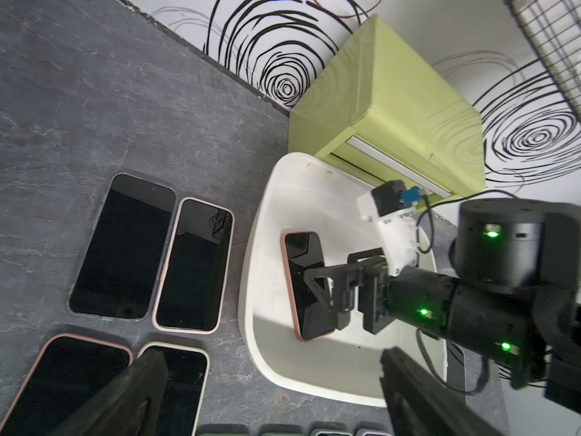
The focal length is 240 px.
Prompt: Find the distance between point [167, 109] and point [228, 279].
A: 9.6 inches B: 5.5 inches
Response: A

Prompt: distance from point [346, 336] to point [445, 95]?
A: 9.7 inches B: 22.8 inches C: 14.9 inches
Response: C

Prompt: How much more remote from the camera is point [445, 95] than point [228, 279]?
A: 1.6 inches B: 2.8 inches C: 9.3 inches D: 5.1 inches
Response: B

